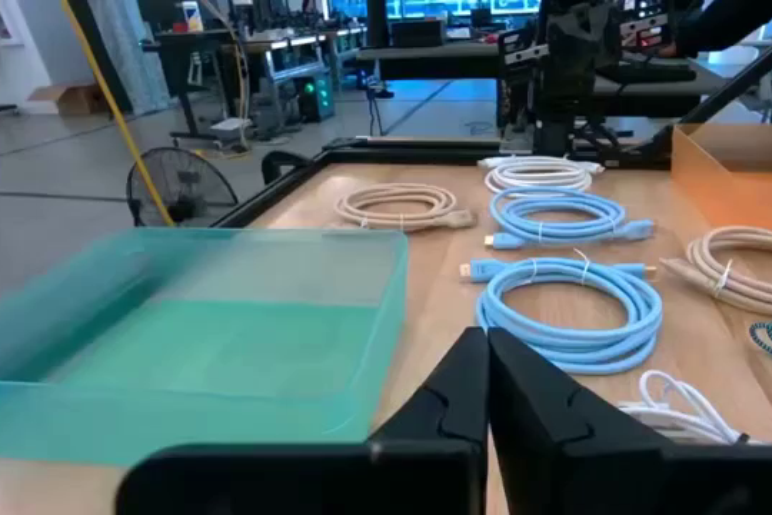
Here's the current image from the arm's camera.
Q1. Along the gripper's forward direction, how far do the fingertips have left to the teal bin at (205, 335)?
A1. Roughly 22.8cm

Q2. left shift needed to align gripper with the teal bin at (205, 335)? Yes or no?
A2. Yes

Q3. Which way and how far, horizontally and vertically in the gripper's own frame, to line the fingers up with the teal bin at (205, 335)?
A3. Left 19.8cm, then down 12.5cm

